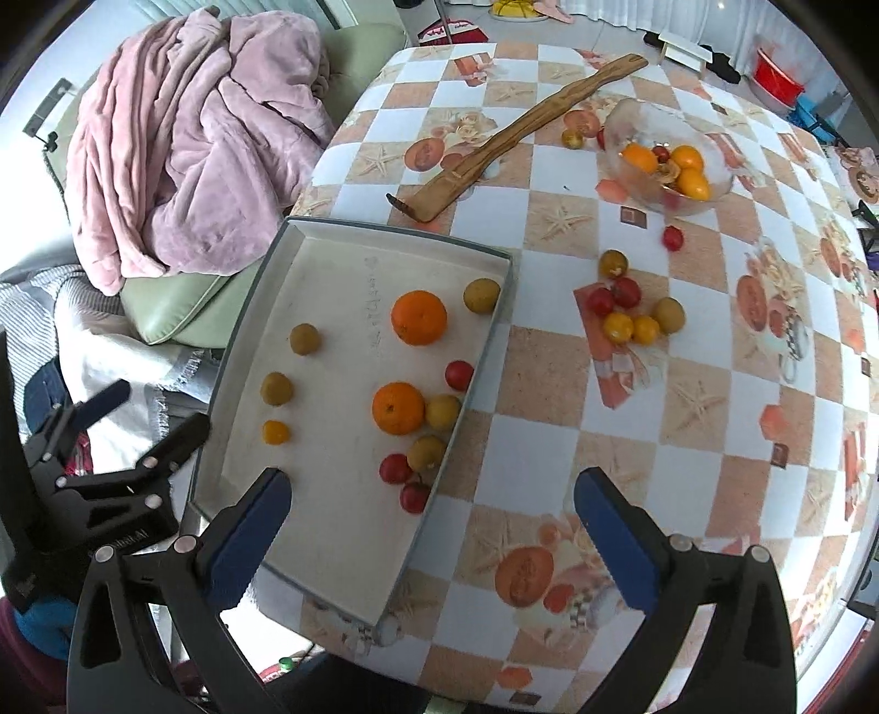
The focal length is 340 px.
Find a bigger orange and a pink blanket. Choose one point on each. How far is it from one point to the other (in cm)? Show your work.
Bigger orange: at (419, 318), depth ~ 22.7 cm
Pink blanket: at (206, 127), depth ~ 37.5 cm
Gap across the image ~ 56.2 cm
Depth gap = 37.5 - 22.7 = 14.8 cm
Distance = sqrt(gap across the image**2 + depth gap**2) = sqrt(56.2**2 + 14.8**2) = 58.1 cm
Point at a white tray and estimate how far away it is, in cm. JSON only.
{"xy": [343, 544], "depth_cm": 24.2}
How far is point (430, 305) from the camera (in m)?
0.229
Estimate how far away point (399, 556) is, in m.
0.232
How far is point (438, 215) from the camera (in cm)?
27.8
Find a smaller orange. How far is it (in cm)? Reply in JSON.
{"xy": [636, 155], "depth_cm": 20.5}
